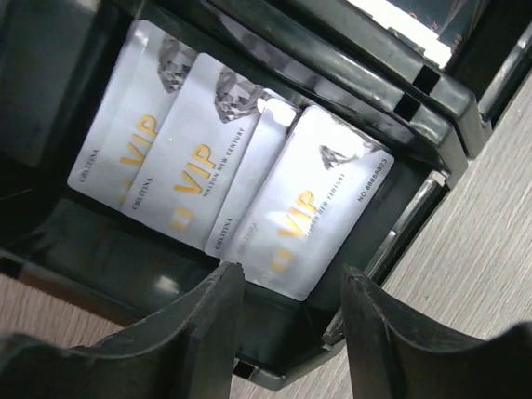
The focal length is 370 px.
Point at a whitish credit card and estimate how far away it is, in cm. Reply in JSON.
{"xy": [179, 191], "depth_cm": 18.0}
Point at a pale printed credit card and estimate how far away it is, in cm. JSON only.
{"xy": [329, 171], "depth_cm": 18.1}
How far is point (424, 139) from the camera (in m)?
0.12
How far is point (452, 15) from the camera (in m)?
0.17
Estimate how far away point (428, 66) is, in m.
0.11
